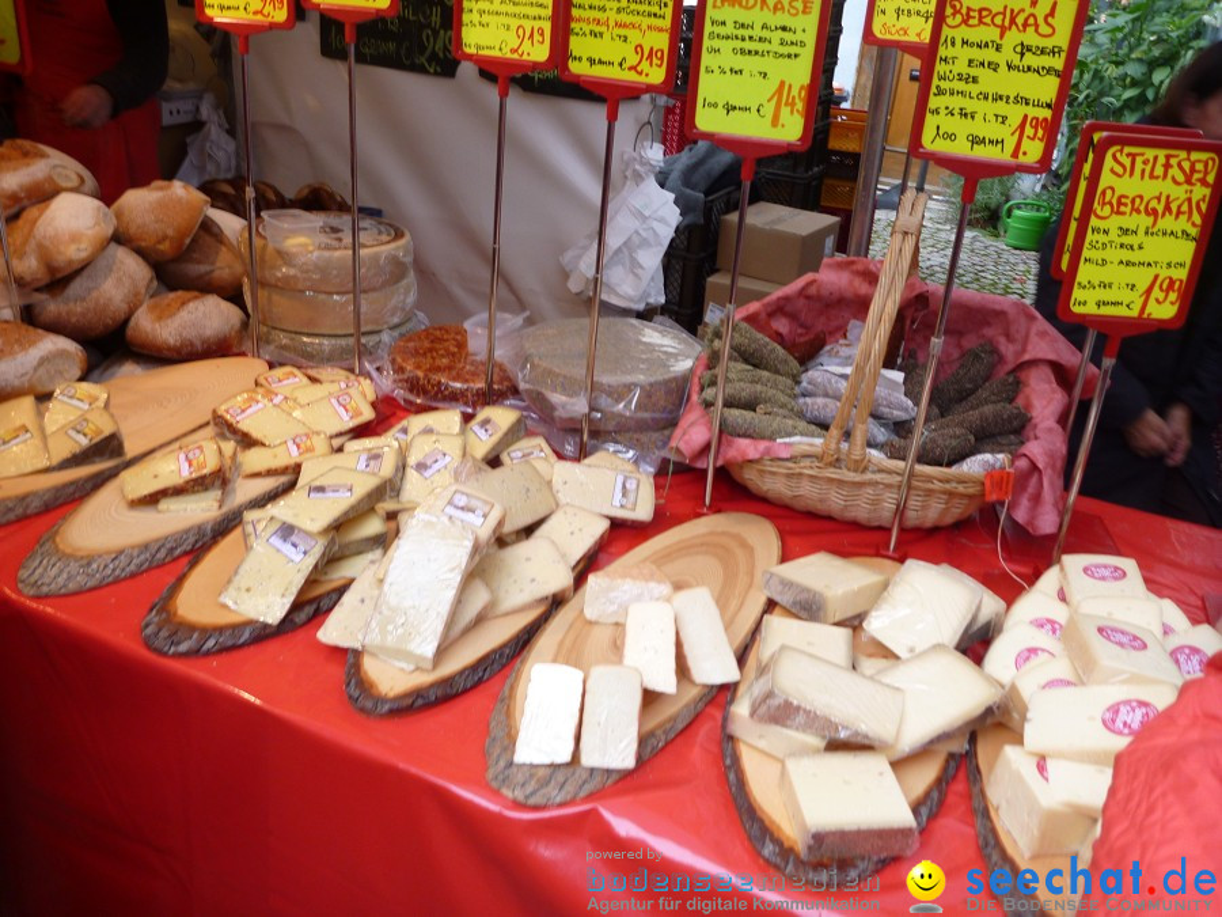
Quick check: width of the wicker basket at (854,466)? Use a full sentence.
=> The span of the wicker basket at (854,466) from edge to edge is 46 centimetres.
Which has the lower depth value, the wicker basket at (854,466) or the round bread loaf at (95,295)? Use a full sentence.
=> Of the round bread loaf at (95,295) and the wicker basket at (854,466), the one nearer the lens is the wicker basket.
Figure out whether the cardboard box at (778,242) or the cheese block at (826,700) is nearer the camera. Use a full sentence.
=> When the cheese block at (826,700) and the cardboard box at (778,242) are compared by distance to the camera, the closer is the cheese block.
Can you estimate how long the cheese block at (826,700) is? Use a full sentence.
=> The longest side of the cheese block at (826,700) is approximately 16 centimetres.
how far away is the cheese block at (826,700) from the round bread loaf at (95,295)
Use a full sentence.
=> distance from the round bread loaf at (95,295) to the cheese block at (826,700) is roughly 139 centimetres
